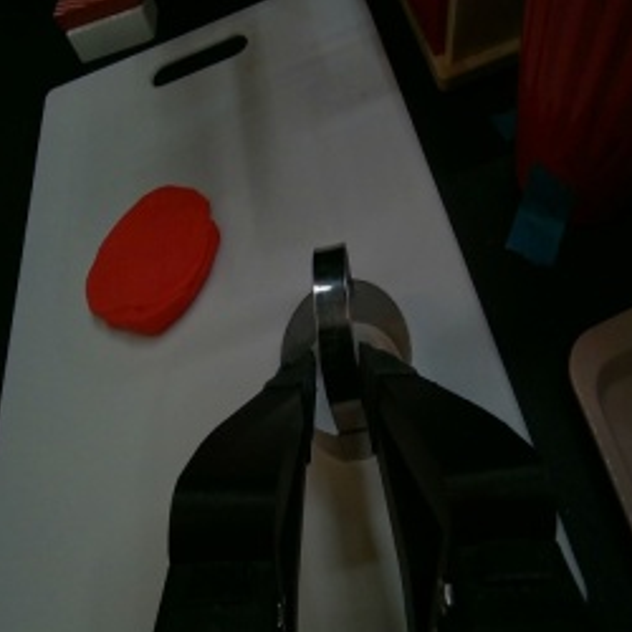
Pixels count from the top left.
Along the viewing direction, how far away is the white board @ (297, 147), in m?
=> 0.259 m
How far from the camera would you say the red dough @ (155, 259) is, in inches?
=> 9.2 in
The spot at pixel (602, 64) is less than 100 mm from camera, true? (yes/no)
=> no
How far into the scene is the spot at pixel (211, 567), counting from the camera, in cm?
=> 7.0 cm
